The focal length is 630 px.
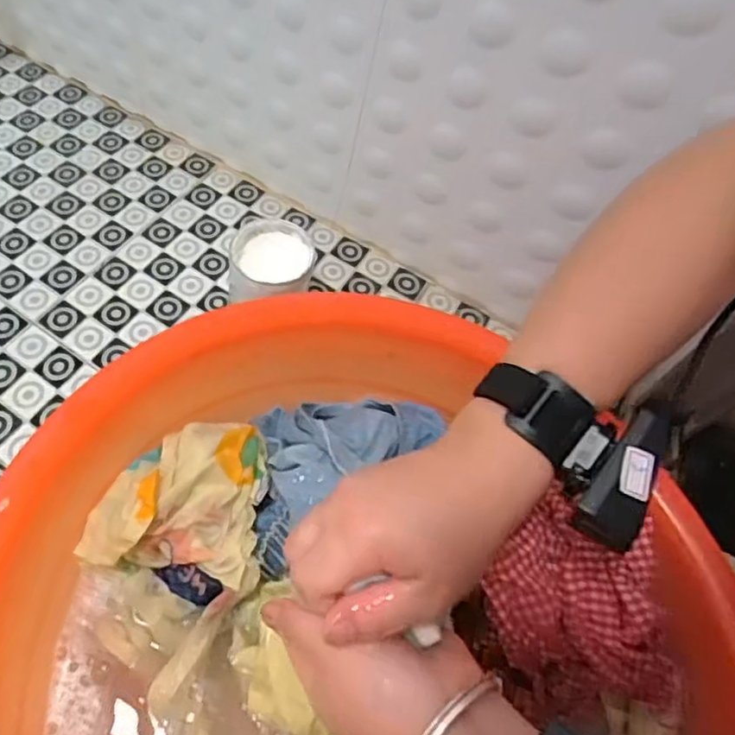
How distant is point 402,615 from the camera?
322 mm

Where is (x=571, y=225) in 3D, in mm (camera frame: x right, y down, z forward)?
(169, -125, 547)

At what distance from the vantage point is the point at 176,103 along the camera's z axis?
669 mm

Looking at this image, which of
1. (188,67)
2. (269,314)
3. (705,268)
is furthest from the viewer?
(188,67)

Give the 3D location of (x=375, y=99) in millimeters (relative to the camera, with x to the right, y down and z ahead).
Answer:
(7, -248, 550)

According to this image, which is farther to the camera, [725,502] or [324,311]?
[725,502]

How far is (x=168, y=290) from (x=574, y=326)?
1.405 feet

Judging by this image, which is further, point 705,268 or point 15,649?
point 15,649

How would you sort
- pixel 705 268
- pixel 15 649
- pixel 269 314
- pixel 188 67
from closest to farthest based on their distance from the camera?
pixel 705 268 → pixel 15 649 → pixel 269 314 → pixel 188 67

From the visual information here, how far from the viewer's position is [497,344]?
505 millimetres

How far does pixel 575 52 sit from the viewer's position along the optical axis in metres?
0.435

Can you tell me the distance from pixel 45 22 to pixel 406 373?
0.618 meters

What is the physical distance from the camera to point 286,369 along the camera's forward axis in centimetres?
52.2

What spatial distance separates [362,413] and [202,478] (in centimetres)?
13.4

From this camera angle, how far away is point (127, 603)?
0.461 m

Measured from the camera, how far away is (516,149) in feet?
1.700

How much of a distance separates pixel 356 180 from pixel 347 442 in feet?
0.952

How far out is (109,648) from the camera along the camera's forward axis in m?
0.449

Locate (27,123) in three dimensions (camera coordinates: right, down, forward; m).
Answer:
(-0.424, -0.303, 0.696)

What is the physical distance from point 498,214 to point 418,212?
8.5cm

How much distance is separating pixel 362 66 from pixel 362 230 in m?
0.192

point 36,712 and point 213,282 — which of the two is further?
point 213,282

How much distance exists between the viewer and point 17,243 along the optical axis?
0.621 metres
